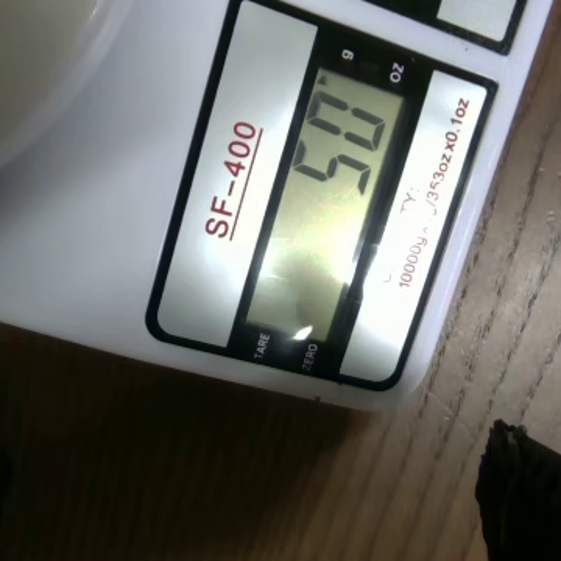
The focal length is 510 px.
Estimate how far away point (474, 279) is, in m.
0.12
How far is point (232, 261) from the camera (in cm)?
10.1
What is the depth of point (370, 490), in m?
0.13
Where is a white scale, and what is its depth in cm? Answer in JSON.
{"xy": [220, 234], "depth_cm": 9.9}
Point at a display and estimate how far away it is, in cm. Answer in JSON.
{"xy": [351, 116], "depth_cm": 10.0}
